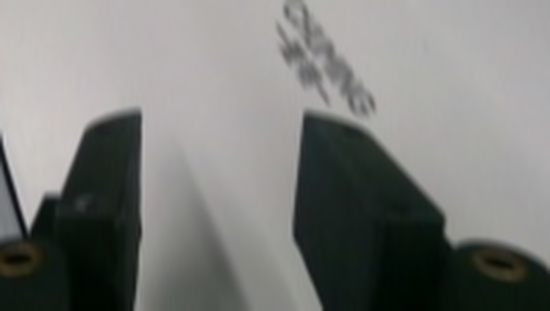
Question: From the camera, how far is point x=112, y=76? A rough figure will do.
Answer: The camera is 14cm from point x=112, y=76.

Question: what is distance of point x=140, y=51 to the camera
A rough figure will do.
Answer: Estimated at 15cm.

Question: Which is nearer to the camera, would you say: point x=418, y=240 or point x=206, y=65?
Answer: Looks like point x=418, y=240.

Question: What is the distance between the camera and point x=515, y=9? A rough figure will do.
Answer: About 16cm from the camera.

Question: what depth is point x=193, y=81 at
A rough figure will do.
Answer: That's 14cm.

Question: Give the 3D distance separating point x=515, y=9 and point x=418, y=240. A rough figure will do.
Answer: 11cm

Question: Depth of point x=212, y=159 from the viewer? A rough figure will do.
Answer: The camera is 13cm from point x=212, y=159.

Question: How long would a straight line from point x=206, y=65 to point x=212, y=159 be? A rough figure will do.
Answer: The distance is about 3cm.

